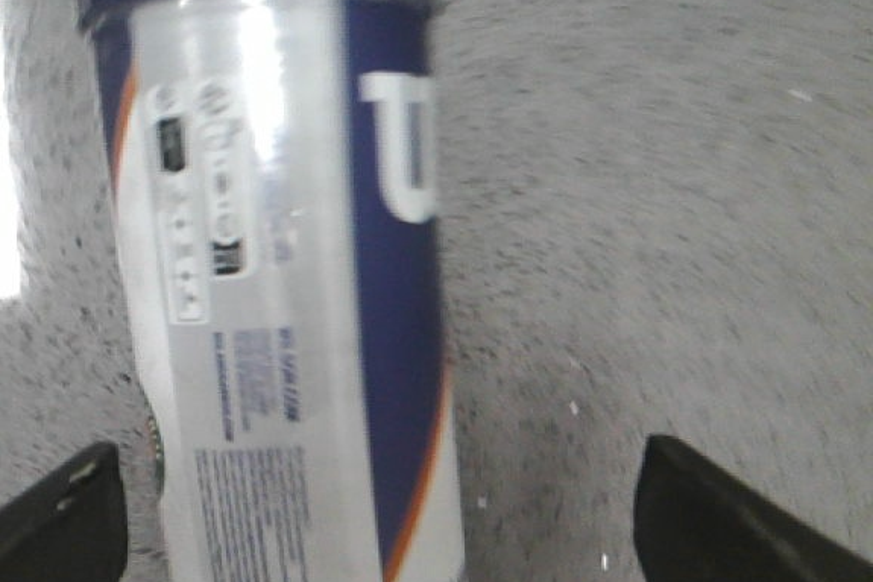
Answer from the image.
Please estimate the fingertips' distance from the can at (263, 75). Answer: About 2.6 in.
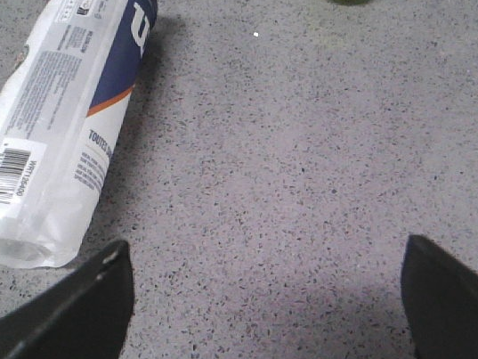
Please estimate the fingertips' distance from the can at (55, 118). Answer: About 7.7 in.
